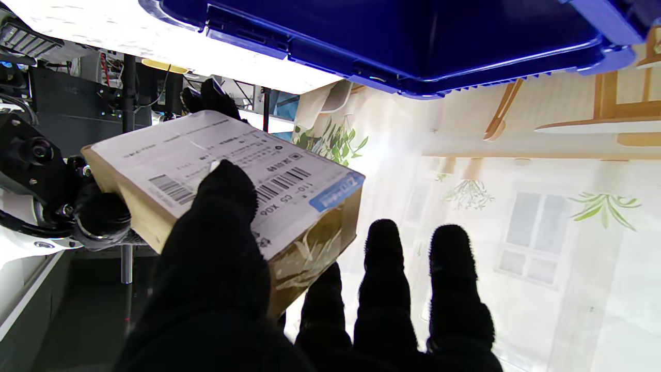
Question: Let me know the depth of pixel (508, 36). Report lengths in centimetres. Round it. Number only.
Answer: 23

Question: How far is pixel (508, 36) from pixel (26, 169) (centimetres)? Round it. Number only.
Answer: 37

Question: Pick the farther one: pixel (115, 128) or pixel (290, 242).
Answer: pixel (115, 128)

